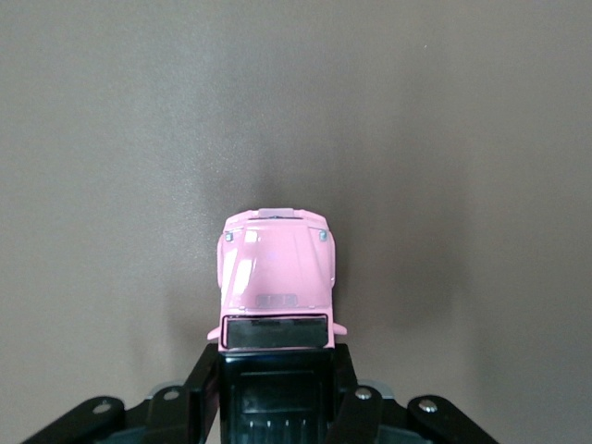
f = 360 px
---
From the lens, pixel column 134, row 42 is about 16.6 cm away.
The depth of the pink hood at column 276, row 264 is 14.6 cm.
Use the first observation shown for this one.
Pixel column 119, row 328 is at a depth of 17.5 cm.
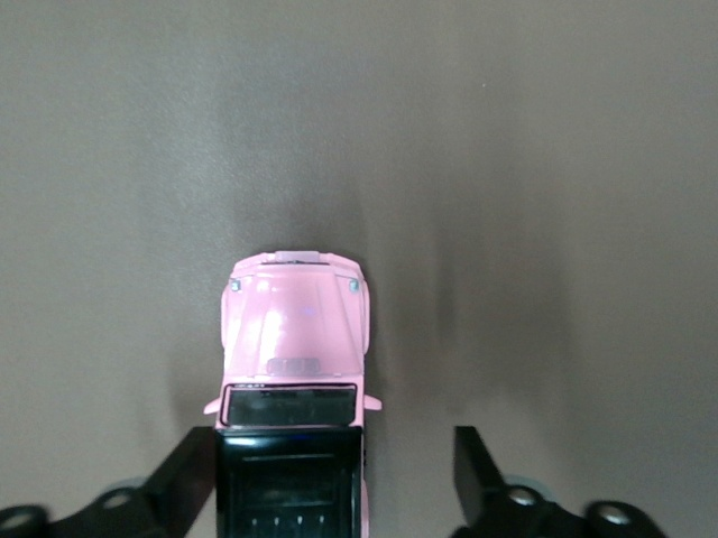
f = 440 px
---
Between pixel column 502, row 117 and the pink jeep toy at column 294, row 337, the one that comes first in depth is the pink jeep toy at column 294, row 337.
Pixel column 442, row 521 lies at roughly 18.1 cm from the camera.
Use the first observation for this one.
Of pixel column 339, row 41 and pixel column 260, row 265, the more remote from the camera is pixel column 339, row 41.
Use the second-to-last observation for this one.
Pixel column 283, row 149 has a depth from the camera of 17.4 cm.
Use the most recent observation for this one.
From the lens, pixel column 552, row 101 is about 17.4 cm away.
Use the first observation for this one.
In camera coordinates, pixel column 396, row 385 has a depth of 18.6 cm.
